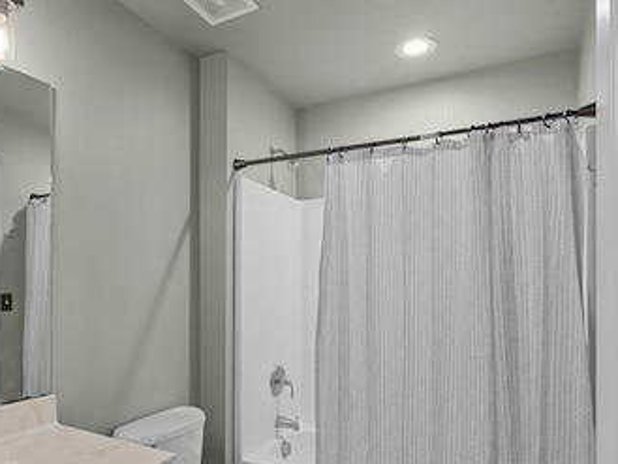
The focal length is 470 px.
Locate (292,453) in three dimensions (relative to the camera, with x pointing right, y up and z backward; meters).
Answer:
(-0.11, -1.30, -2.60)

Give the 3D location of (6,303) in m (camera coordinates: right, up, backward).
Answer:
(-1.04, -0.24, -1.46)

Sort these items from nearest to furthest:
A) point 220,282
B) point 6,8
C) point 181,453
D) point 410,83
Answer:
point 6,8
point 181,453
point 220,282
point 410,83

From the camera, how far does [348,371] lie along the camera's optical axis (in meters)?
2.20

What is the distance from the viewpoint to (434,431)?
2.02 meters

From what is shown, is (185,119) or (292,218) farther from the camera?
(292,218)

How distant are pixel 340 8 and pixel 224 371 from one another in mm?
1772

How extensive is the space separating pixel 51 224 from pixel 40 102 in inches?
17.1

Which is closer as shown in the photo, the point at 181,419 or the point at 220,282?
the point at 181,419

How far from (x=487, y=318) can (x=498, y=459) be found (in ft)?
1.85

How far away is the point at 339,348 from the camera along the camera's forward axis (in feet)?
7.29

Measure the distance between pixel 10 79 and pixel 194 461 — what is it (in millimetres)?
1687

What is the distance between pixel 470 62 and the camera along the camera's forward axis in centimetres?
287

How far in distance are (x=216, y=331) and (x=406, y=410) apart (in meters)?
0.99

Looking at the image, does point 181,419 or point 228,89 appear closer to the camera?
point 181,419

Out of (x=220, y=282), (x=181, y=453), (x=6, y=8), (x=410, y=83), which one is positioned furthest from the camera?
(x=410, y=83)

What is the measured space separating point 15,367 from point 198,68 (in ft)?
5.87

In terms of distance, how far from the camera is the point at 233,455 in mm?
2295

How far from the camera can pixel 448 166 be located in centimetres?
218

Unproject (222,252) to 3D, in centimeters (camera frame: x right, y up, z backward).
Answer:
(-46, -12, -239)

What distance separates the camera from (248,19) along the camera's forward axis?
2306 mm

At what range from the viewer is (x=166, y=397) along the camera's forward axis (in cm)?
213

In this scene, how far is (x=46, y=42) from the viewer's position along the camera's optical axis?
1724 mm
